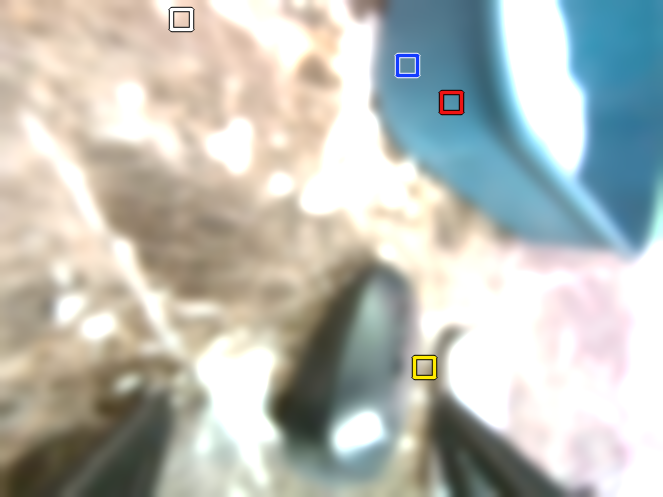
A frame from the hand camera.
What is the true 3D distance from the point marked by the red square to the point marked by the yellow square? The point marked by the red square and the point marked by the yellow square are 14.7 centimetres apart.
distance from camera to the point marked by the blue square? Looking through the camera, the point marked by the blue square is about 12.2 centimetres away.
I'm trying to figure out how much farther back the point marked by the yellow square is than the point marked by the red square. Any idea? The point marked by the yellow square is more remote from the camera than the point marked by the red square by 7.4 centimetres.
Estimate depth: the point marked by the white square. The depth of the point marked by the white square is 9.5 centimetres.
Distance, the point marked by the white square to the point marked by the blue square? Taking depth into account, the point marked by the white square and the point marked by the blue square are 9.0 centimetres apart.
